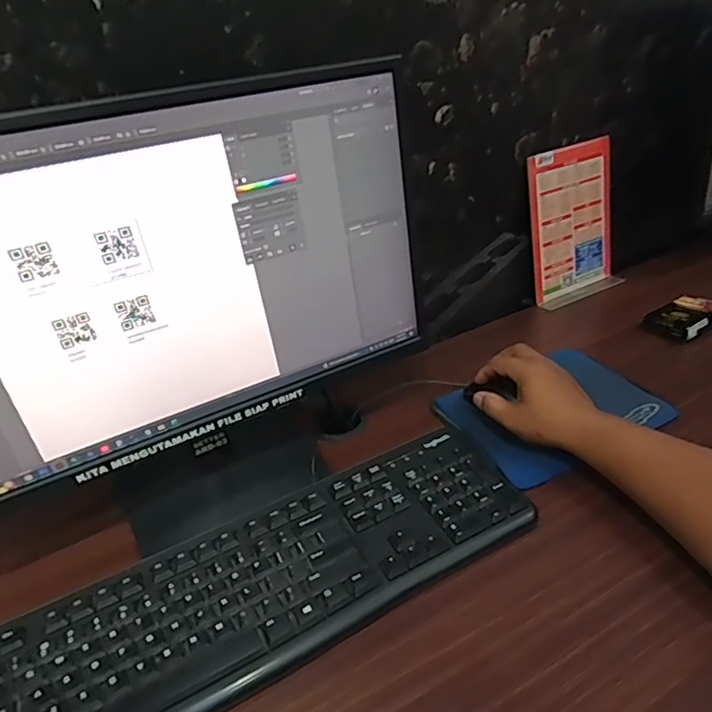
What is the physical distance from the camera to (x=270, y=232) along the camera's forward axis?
0.512m

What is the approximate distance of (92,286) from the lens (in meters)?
0.463

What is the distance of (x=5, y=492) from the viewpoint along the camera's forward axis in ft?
1.605

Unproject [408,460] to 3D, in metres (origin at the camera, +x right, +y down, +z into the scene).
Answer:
(0.052, 0.103, 0.560)

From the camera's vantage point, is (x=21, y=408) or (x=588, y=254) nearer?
(x=21, y=408)

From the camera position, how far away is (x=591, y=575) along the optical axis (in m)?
0.440

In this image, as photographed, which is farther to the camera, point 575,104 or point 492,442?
point 575,104

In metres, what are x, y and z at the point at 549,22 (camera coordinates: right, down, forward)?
(0.237, -0.406, 0.699)

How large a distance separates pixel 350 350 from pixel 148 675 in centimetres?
32.7

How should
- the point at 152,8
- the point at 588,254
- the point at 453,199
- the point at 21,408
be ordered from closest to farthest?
the point at 21,408 → the point at 152,8 → the point at 453,199 → the point at 588,254

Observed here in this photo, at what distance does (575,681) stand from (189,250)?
0.432 meters

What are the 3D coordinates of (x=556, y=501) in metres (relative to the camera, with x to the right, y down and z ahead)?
(0.181, 0.132, 0.508)

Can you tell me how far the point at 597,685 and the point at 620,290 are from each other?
64.3cm

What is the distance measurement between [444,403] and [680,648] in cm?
33.7

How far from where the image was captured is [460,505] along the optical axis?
0.500 meters

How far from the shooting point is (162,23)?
0.528 meters

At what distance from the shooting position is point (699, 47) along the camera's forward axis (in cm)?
76.2

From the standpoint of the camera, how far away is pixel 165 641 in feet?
1.403

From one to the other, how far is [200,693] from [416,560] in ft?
0.591

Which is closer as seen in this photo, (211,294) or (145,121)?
(145,121)

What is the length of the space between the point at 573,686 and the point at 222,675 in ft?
0.786

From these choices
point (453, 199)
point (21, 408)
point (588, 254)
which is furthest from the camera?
point (588, 254)

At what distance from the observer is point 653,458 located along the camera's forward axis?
46.2cm
